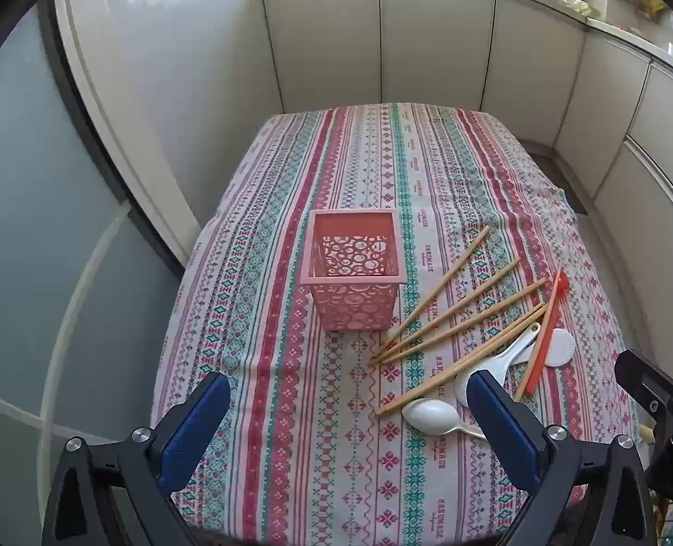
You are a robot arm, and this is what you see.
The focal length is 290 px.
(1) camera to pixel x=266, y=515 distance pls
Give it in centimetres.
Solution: approx. 18.3 cm
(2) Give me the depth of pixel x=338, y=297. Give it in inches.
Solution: approx. 9.0 in
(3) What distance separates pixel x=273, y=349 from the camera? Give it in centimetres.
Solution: approx. 28.4 cm
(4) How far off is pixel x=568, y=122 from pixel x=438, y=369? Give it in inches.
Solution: approx. 49.2 in
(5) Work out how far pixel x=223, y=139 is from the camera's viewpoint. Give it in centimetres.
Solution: approx. 64.7 cm
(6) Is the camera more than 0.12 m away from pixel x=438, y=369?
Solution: yes
